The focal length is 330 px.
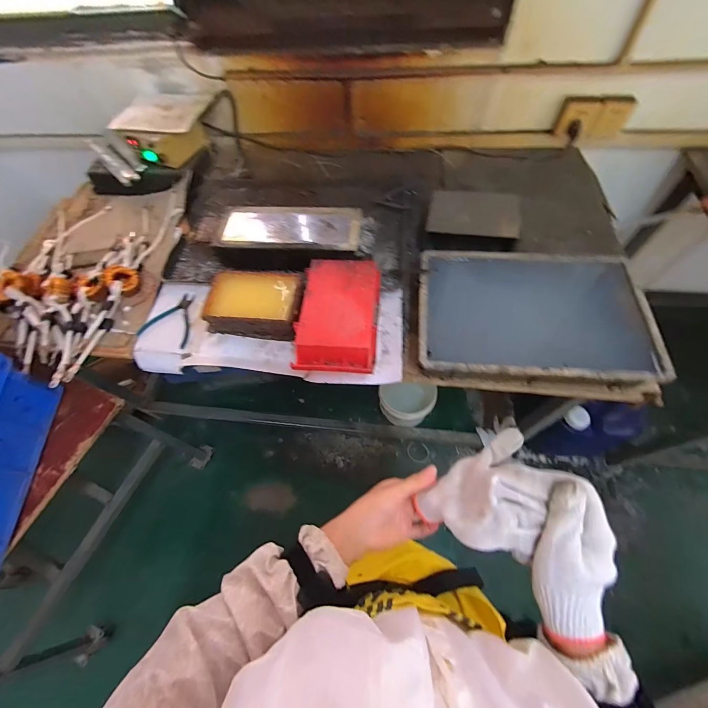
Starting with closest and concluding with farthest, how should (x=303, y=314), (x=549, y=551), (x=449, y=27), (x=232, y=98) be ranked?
(x=549, y=551)
(x=303, y=314)
(x=449, y=27)
(x=232, y=98)

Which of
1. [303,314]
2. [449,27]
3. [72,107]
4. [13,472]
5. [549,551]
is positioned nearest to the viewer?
[549,551]

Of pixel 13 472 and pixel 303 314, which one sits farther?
pixel 13 472

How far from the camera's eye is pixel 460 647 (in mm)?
272

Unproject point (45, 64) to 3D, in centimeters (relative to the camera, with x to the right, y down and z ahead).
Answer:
(-103.9, -97.7, 112.3)

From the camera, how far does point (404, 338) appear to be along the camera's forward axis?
732 mm

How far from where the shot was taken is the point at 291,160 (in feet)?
3.581

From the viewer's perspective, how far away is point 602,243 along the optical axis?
0.838 metres

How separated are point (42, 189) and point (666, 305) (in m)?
3.045

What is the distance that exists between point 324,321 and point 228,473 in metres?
1.118

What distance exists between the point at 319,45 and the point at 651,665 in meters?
2.158

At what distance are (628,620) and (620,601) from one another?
52 millimetres

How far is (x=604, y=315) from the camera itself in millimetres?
819

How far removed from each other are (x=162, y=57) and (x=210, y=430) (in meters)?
1.296

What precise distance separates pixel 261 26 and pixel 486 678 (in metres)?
1.353

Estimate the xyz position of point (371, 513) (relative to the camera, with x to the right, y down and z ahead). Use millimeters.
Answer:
(20, 186, 388)

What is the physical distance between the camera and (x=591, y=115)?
93.7 cm

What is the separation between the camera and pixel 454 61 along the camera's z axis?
90.6 centimetres

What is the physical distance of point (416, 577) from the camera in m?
0.420

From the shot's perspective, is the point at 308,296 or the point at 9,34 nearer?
the point at 308,296

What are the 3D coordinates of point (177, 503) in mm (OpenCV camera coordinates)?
(-737, 621, 1386)

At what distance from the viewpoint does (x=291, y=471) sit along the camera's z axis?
1426 millimetres

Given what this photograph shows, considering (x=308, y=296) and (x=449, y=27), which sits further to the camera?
(x=449, y=27)
